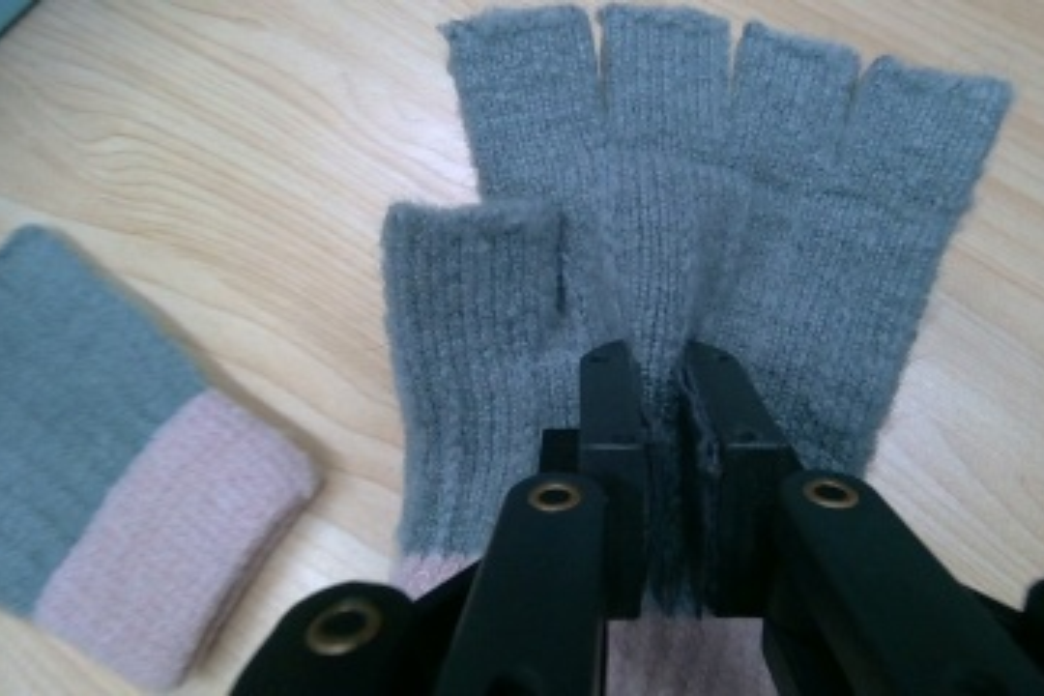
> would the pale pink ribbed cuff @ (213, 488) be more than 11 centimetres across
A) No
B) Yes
A
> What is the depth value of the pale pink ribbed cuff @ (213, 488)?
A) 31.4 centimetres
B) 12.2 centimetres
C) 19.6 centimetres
C
